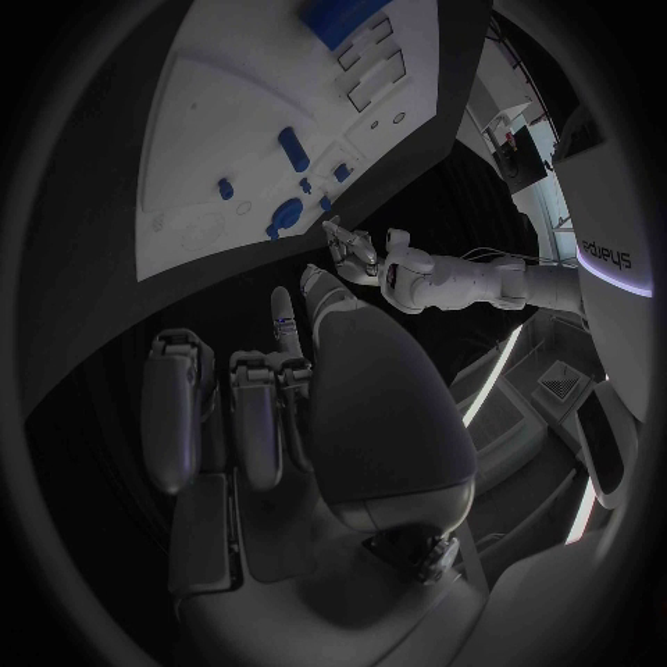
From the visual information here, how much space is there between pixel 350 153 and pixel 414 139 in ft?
0.660

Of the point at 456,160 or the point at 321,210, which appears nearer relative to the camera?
the point at 321,210

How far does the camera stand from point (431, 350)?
1134mm

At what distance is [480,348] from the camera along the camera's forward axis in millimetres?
1108

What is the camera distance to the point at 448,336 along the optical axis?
1.109m

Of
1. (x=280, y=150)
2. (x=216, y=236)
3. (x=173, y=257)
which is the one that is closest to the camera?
(x=280, y=150)

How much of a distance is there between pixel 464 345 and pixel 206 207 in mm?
1461

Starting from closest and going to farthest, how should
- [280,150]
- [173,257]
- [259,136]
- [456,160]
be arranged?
[259,136] → [280,150] → [173,257] → [456,160]

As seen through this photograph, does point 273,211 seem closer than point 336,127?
No

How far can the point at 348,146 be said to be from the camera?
0.232 m

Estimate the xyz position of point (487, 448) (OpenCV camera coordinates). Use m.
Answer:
(1.684, 0.985, 1.426)

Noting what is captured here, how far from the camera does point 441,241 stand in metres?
0.995

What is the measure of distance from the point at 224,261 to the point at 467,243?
1.354m

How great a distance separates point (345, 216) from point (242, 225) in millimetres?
410

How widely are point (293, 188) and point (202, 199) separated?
16.2 cm

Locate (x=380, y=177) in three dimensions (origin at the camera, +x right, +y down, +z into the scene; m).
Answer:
(0.137, -0.336, 0.425)

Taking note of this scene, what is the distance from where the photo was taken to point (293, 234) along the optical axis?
445 mm

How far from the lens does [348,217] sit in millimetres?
618

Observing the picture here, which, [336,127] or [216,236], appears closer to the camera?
[336,127]

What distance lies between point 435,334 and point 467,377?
171.3 cm

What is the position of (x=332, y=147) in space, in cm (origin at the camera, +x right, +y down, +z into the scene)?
(0.5, -21.2, 21.7)

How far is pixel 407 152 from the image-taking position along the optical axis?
0.352 metres

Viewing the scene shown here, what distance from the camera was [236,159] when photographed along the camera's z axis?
13.4cm
